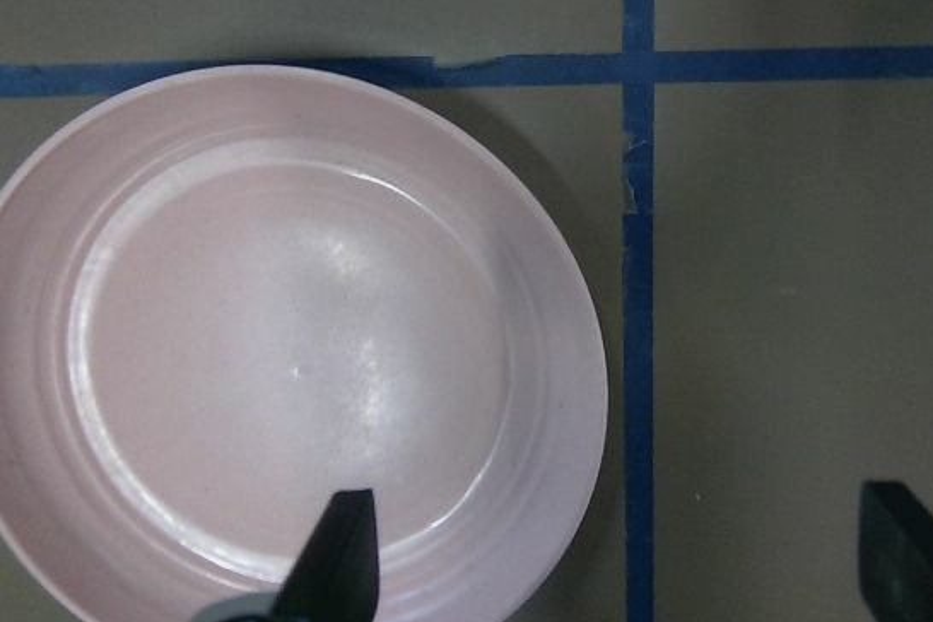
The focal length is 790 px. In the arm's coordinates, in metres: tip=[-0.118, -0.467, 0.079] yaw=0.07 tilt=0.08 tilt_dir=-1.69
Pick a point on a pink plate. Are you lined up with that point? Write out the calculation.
Pink plate: pixel (282, 293)
Where the gripper would land: (595, 349)
Error right in the picture ≈ -0.098 m
Error up in the picture ≈ 0.020 m
Picture right, in the arm's axes = (cos(yaw), sin(yaw)) = (cos(0.07), sin(0.07)) = (0.998, 0.070)
Picture up, in the arm's axes = (-sin(yaw), cos(yaw)) = (-0.070, 0.998)
Move = error right × picture right + error up × picture up = -0.098 × (0.998, 0.070) + 0.020 × (-0.070, 0.998) = (-0.099, 0.013) m
Target = tip + move = (-0.118, -0.467) + (-0.099, 0.013) = (-0.217, -0.454) m
Distance to move = √((-0.099)² + 0.013²) = 0.100 m
Lined up (within 0.02 m)? 0.100 ≥ 0.02, so no
